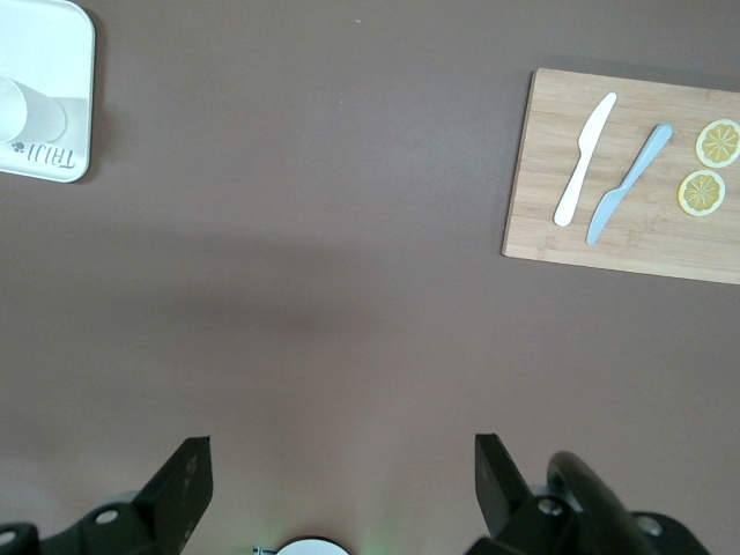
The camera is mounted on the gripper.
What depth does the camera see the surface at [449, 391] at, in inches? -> 25.6 in.
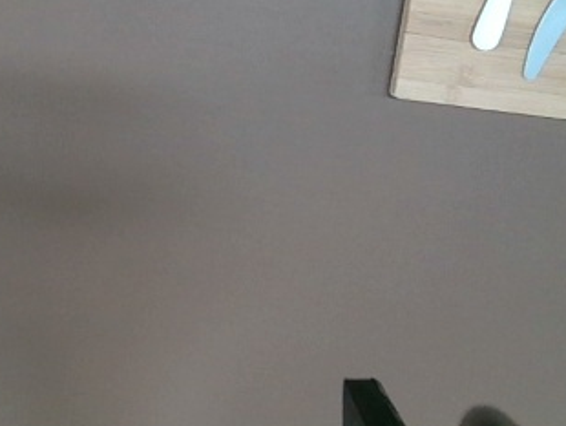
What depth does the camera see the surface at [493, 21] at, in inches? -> 23.6 in.
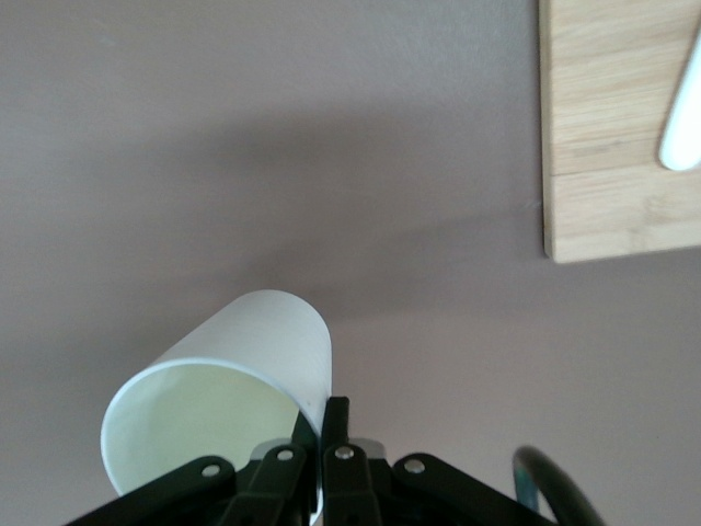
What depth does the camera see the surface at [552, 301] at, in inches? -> 11.2 in.
